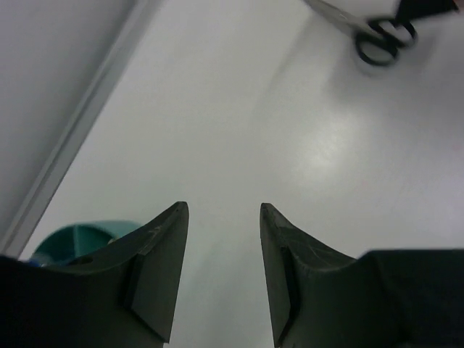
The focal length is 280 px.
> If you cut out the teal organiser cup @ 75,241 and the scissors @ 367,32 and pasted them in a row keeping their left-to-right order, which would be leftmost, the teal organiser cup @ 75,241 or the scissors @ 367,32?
the teal organiser cup
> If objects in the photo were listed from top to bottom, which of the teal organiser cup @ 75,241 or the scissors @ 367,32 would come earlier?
the scissors
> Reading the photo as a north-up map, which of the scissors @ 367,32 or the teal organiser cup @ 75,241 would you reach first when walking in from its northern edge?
the scissors
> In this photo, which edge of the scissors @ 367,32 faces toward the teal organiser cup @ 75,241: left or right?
left
